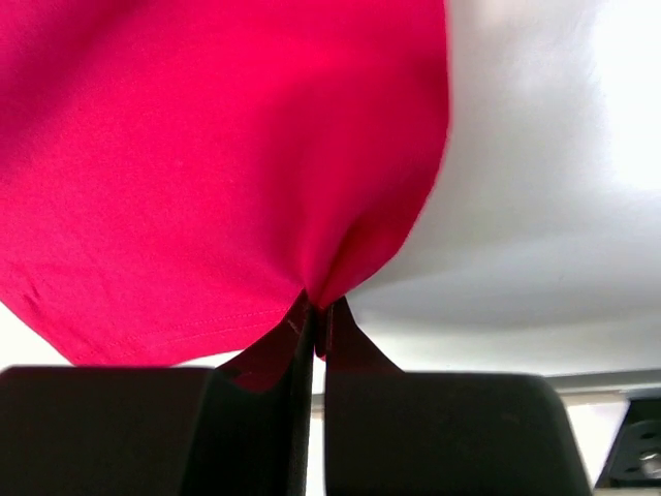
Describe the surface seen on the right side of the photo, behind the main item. A smooth, pale, shiny surface
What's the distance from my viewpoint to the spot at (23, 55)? The spot at (23, 55) sits about 98 mm away.
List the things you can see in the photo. A pinkish-red cloth, a dark two-jawed gripper, a pale shiny surface, and part of a black object in the lower right corner.
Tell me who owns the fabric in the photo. I can't tell who owns the fabric from the photo.
